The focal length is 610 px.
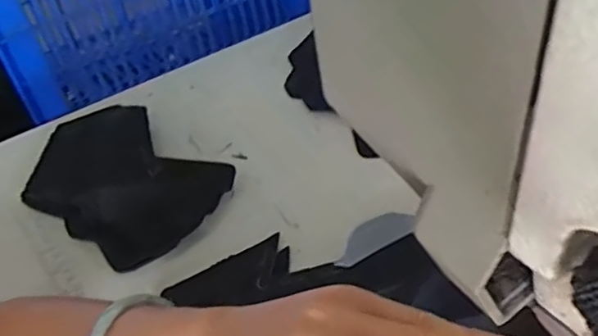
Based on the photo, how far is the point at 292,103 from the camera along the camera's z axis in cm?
66.5

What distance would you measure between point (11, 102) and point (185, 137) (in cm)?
30.1

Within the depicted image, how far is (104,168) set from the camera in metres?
0.577

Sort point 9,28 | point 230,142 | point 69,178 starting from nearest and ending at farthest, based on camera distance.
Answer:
point 69,178 < point 230,142 < point 9,28

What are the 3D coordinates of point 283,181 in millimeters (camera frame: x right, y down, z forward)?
(-15, 13, 610)

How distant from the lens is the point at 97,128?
623 millimetres

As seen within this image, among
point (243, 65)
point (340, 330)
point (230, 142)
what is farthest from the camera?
point (243, 65)

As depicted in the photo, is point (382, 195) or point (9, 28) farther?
point (9, 28)

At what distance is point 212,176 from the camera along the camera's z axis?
0.560 m

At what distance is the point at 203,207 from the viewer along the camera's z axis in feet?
1.757

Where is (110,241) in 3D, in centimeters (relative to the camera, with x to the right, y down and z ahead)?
(-15.9, 6.2, 51.5)

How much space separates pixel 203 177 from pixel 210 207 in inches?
1.38

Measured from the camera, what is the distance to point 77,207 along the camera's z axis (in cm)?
53.3

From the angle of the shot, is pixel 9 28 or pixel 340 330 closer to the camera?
pixel 340 330

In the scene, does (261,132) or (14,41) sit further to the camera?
(14,41)

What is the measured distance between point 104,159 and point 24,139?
0.372ft

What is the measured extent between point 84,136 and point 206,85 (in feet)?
0.484

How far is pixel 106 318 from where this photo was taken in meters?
0.327

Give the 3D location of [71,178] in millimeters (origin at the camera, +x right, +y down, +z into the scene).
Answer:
(-210, 9, 566)

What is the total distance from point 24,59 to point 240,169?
49.6 centimetres

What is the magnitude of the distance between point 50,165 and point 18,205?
94 millimetres

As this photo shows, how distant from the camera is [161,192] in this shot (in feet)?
1.814

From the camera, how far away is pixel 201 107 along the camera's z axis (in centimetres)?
66.6
